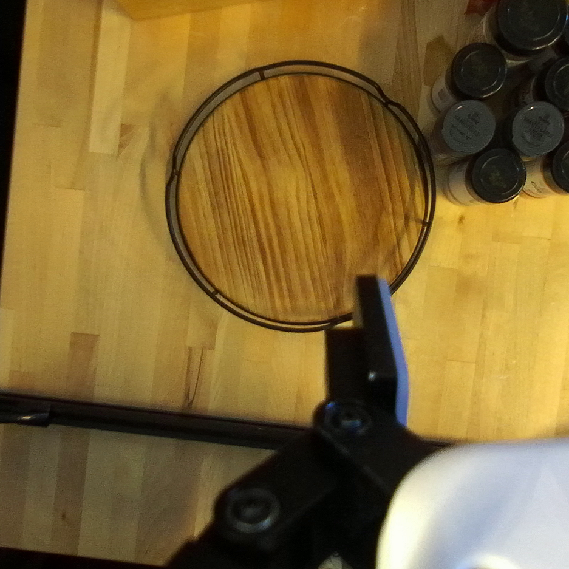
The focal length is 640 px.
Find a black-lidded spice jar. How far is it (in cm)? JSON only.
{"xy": [487, 176], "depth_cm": 49.9}
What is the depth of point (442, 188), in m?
0.59
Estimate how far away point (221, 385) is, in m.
0.62
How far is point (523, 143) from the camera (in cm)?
49.6
